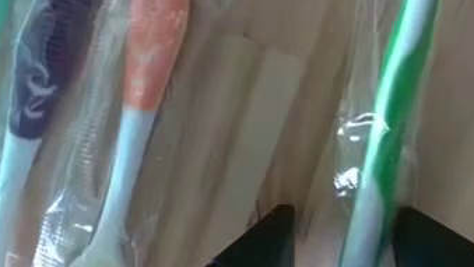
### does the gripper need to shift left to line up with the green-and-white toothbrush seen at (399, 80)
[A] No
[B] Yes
[A]

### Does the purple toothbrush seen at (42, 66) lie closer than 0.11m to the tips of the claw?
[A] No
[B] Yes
[B]

